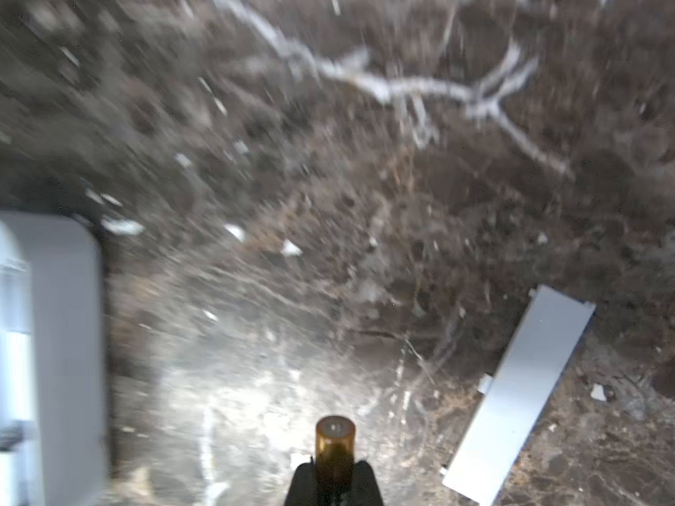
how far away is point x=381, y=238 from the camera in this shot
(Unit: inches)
6.4in.
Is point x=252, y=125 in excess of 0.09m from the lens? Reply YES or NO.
YES.
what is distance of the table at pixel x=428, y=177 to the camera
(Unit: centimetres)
16.1cm.
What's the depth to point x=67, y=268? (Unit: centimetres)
15.0cm.
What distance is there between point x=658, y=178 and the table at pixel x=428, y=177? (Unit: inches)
3.7in.
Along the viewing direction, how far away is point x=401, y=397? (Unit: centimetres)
16.0cm.
